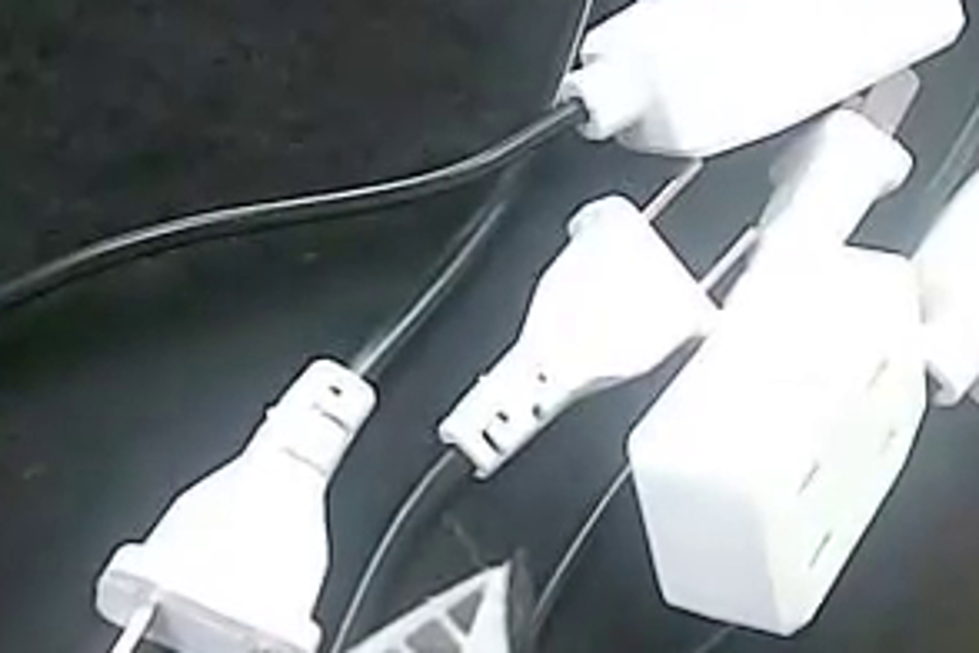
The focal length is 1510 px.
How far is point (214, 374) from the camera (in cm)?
18.4
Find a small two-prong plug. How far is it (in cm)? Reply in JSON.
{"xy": [224, 581], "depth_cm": 17.0}
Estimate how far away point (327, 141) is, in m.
0.201
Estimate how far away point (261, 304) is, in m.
0.190
